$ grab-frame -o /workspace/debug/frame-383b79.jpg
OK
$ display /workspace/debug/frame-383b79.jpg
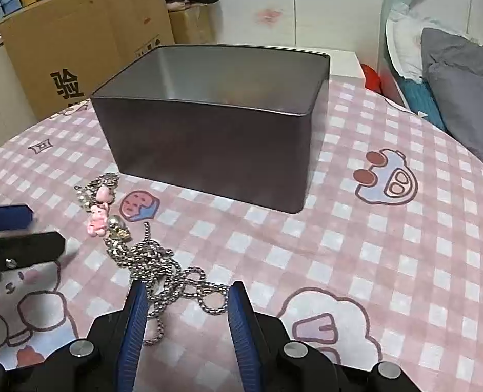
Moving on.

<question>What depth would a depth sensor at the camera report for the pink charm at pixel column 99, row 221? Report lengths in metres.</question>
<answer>0.190 meters</answer>
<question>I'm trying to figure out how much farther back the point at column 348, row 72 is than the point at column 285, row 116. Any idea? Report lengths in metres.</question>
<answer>0.897 meters</answer>
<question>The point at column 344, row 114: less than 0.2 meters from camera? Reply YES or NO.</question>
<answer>NO</answer>
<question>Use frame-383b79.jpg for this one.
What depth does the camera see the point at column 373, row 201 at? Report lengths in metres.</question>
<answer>0.194 meters</answer>
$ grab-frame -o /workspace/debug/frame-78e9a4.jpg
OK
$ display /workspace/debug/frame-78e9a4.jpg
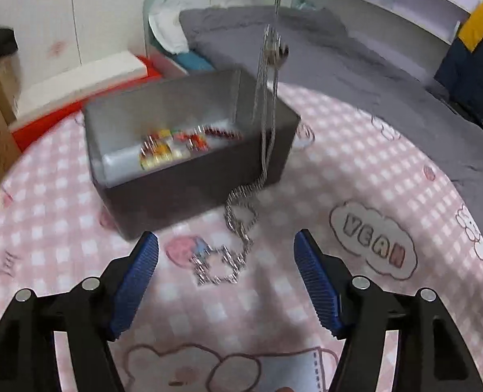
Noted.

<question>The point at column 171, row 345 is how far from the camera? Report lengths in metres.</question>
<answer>0.128 meters</answer>
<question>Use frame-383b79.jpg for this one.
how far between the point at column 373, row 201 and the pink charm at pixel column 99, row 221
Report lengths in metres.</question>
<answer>0.178 meters</answer>
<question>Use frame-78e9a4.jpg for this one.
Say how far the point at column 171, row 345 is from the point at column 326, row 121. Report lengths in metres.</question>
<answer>0.280 meters</answer>
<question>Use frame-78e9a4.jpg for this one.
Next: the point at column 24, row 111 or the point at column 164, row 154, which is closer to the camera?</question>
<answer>The point at column 164, row 154</answer>
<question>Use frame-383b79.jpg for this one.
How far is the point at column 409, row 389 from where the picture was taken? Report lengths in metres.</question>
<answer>0.061 meters</answer>
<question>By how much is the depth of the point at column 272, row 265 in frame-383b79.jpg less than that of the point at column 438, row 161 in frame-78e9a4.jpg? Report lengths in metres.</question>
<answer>0.443 meters</answer>
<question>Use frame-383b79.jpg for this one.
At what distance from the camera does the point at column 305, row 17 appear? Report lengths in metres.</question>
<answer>1.166 meters</answer>
